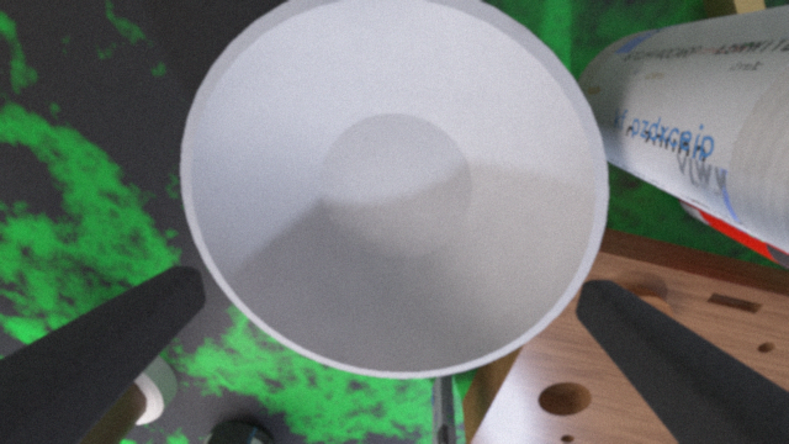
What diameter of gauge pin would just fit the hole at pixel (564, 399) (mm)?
31 millimeters
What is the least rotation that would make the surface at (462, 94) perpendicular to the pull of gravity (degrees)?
39 deg
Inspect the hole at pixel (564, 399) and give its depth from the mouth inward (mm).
14 millimeters
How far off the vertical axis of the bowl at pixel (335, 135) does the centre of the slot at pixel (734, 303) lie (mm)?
174 millimeters
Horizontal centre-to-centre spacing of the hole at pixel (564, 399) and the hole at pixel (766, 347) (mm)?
102 millimeters
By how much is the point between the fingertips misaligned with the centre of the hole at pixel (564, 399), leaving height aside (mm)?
159 millimeters
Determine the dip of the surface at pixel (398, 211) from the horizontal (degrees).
0 deg
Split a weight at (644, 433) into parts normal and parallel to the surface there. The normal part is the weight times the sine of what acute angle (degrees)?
90 deg
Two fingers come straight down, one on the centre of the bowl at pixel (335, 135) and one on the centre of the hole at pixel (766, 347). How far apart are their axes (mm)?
206 millimeters
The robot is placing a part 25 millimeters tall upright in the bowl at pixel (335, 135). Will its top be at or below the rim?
yes
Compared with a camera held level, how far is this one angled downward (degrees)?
64 deg
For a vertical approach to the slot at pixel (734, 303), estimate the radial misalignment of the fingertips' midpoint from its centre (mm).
167 millimeters
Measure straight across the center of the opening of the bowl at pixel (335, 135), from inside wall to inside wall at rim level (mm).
166 millimeters
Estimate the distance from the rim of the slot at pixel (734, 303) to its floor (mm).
5 millimeters
